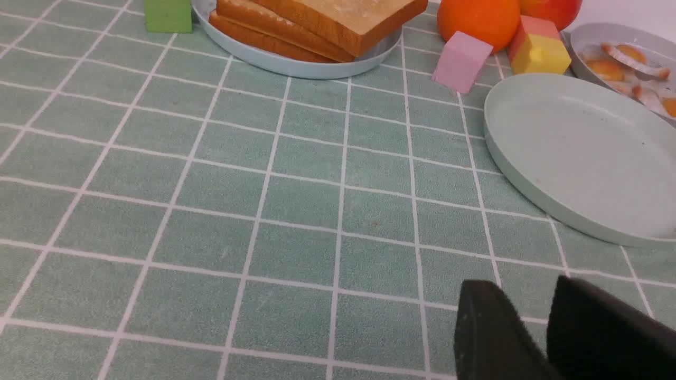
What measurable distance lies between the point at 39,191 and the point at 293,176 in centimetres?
14.0

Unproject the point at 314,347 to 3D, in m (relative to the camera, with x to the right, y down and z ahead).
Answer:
(-0.013, 0.072, 0.228)

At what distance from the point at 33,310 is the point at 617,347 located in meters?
0.23

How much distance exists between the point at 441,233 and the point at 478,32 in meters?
0.22

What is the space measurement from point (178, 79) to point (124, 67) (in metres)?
0.04

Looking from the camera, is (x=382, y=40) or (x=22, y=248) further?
(x=382, y=40)

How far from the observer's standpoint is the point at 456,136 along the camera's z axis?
1.230 ft

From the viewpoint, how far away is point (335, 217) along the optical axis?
11.31 inches

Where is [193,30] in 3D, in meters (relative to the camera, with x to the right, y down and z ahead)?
(-0.119, -0.133, 0.387)

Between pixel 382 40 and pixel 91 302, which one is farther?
pixel 382 40

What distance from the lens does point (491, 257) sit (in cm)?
29.2

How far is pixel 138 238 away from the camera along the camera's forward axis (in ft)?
0.82

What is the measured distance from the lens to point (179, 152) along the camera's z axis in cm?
29.9

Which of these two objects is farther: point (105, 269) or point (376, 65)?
point (376, 65)

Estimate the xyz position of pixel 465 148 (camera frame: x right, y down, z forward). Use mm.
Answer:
(95, -37, 367)

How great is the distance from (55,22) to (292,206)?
0.802ft

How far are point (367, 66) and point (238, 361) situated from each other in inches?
10.43

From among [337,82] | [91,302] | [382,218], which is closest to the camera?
[91,302]

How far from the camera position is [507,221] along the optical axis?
0.32 m

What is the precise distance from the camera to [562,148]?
37.6cm

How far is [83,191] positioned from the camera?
0.26 m

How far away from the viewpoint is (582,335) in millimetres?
104

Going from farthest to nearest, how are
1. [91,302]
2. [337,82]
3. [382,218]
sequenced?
[337,82] → [382,218] → [91,302]
